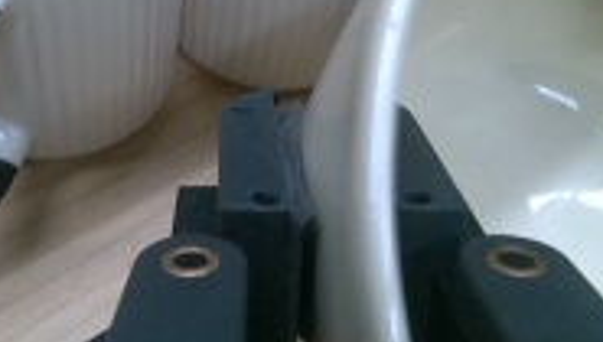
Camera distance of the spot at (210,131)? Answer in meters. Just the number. 0.247
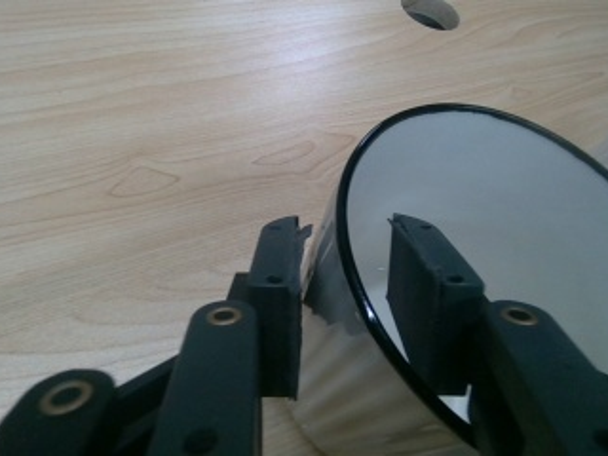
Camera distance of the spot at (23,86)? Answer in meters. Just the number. 0.203
